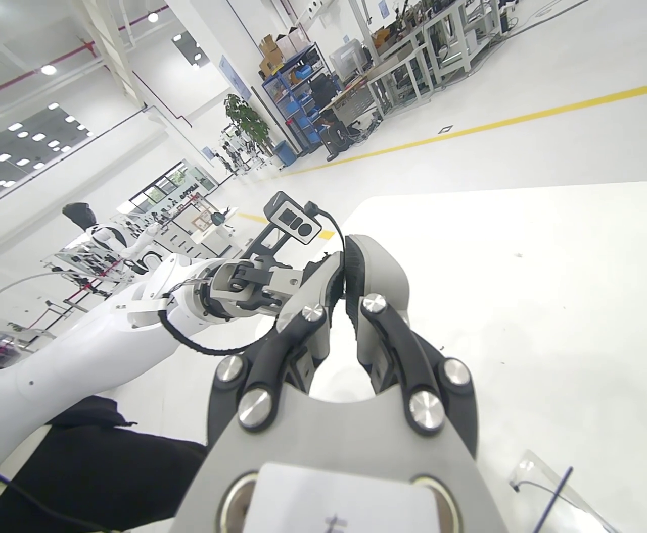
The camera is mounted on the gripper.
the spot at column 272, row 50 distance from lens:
4.156 meters.
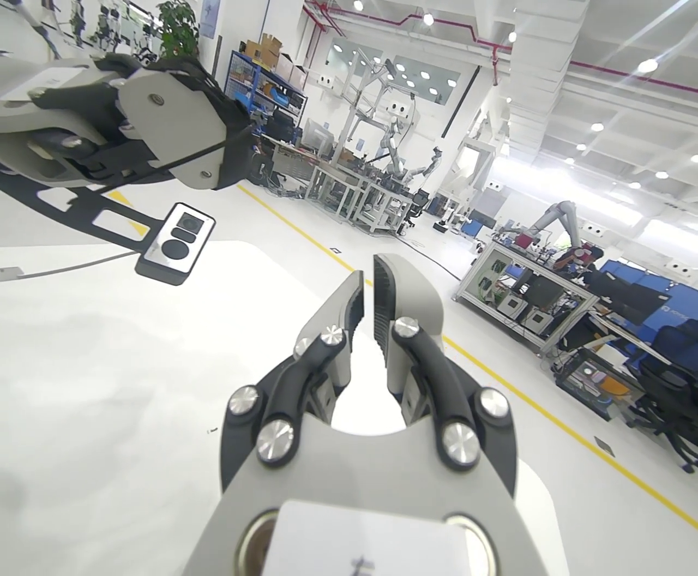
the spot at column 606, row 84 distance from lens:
4.016 meters.
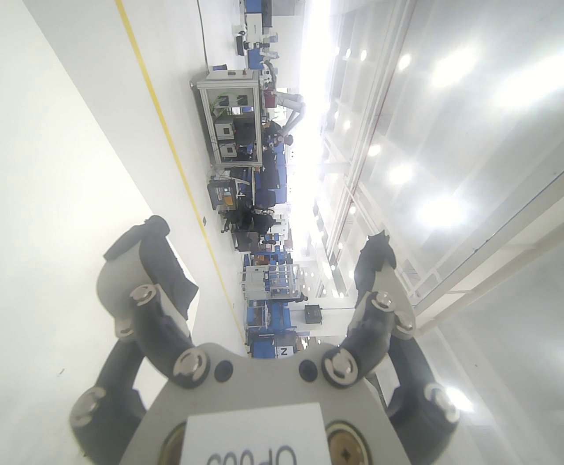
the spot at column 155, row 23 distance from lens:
1.846 meters.
